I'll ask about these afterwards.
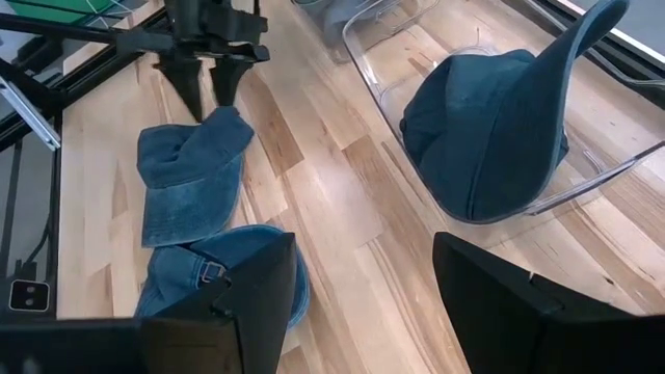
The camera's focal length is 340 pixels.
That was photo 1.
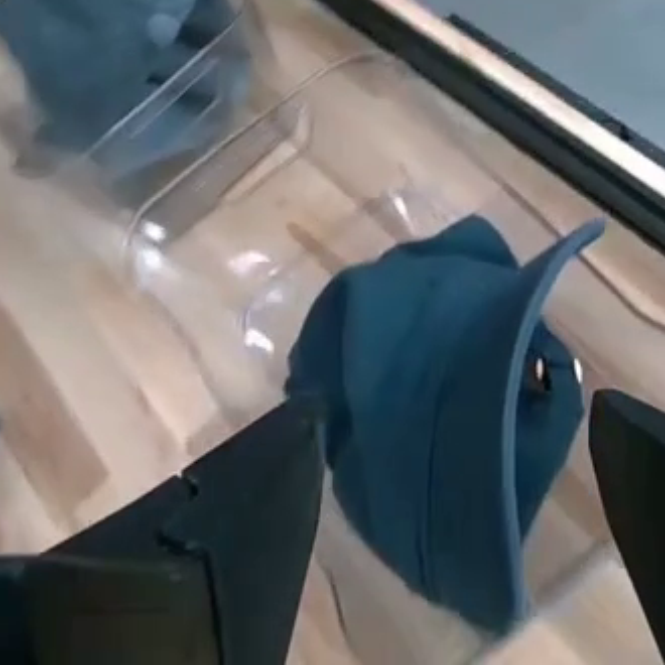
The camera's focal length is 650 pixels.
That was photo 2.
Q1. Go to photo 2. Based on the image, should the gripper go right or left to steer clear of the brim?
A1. left

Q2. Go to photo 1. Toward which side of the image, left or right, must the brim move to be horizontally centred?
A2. right

